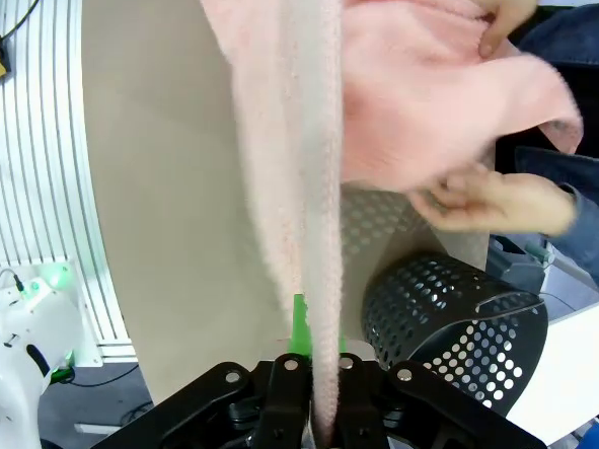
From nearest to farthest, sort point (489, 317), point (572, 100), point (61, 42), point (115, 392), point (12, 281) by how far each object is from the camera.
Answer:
1. point (489, 317)
2. point (572, 100)
3. point (61, 42)
4. point (12, 281)
5. point (115, 392)

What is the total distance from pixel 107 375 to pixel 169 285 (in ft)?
4.517

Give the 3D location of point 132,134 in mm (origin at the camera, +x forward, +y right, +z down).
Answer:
(429, -216, -116)

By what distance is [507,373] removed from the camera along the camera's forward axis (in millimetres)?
456

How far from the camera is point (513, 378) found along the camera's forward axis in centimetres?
44.4

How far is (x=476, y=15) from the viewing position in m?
0.343

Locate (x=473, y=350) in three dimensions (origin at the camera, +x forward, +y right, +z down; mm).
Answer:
(530, 286, 207)

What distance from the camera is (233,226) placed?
0.485 meters

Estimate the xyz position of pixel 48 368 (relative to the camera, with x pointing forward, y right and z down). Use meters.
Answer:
(0.464, -0.410, 0.235)

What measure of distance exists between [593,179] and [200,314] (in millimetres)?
571

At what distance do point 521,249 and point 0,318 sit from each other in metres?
1.805

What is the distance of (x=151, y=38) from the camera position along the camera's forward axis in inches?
15.63

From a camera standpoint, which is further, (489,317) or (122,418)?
(122,418)

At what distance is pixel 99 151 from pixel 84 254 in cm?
26.4

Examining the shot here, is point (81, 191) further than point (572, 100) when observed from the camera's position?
Yes

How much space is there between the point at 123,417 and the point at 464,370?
1.752 meters

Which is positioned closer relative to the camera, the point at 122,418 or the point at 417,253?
the point at 417,253

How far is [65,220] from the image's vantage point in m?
0.573

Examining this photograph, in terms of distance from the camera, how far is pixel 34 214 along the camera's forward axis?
21.98 inches

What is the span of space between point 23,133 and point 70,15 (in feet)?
0.743

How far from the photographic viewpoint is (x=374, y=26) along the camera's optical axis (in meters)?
0.346

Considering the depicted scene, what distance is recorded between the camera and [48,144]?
53.1 cm

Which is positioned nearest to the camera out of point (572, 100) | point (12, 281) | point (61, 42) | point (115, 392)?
point (572, 100)
